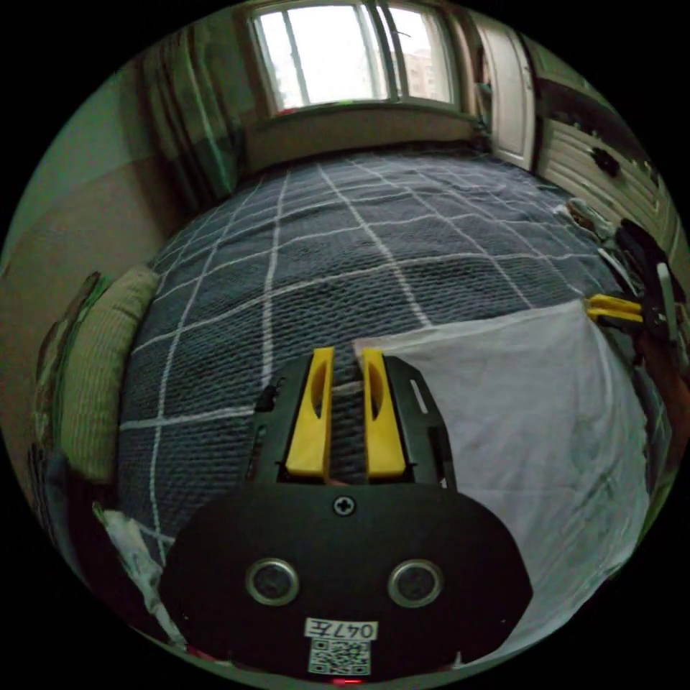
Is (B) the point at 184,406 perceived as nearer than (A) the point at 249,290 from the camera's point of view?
Yes

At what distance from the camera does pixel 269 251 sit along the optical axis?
355 mm

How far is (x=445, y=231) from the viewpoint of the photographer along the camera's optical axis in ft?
1.073

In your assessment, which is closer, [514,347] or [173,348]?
[514,347]

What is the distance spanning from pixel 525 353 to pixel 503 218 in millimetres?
466

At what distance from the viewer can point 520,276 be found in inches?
10.05

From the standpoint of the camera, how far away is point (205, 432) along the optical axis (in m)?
0.184

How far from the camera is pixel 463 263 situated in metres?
0.273

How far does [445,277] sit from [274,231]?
1.262 ft

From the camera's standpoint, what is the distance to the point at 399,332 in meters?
0.215

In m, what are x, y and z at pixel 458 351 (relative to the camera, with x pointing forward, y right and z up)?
(0.196, 0.116, -0.002)

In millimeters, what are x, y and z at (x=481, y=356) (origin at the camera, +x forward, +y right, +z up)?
(190, 142, -7)

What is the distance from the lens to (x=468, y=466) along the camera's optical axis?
0.453 feet

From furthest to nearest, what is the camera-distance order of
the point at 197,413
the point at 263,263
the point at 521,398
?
the point at 263,263 → the point at 197,413 → the point at 521,398

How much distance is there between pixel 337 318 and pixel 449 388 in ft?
0.477

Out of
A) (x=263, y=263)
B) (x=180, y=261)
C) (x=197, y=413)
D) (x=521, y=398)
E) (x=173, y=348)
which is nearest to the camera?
(x=521, y=398)

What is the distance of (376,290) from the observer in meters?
0.252

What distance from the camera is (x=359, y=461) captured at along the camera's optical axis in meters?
0.155

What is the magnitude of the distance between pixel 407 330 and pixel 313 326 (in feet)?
0.361

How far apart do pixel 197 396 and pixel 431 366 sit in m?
0.278

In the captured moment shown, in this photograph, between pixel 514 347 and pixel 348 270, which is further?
pixel 348 270

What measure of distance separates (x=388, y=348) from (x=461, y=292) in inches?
5.51

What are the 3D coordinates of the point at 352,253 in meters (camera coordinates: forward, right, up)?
(0.304, 0.006, 0.155)
